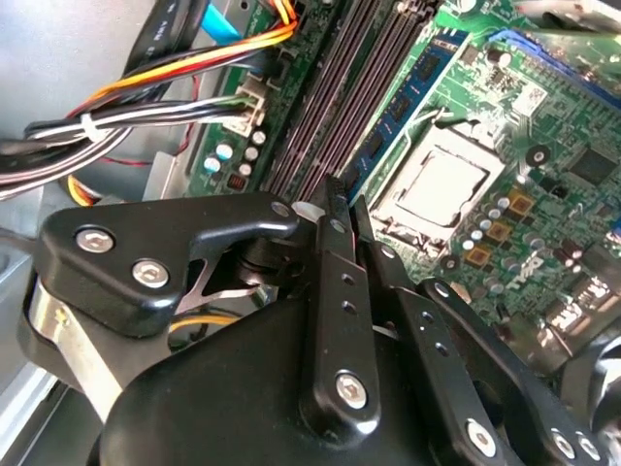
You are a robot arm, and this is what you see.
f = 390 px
> Answer this for the image: the spot at pixel column 118, row 320 closer to the camera than the spot at pixel column 550, row 52? Return a boolean.
true
> Give me the range from the camera to the spot at pixel column 592, row 445.
8.4 cm
> Find the distance between the spot at pixel column 521, row 333 and the camera.
24.8 cm
> Give me the range from the camera to the spot at pixel column 465, row 385.
7.9 cm
> Where along the depth axis is the spot at pixel column 463, row 384, counting from the camera?
7.9 cm
> How far into the scene is the spot at pixel column 37, row 333, counting from the camera?
7.9 cm
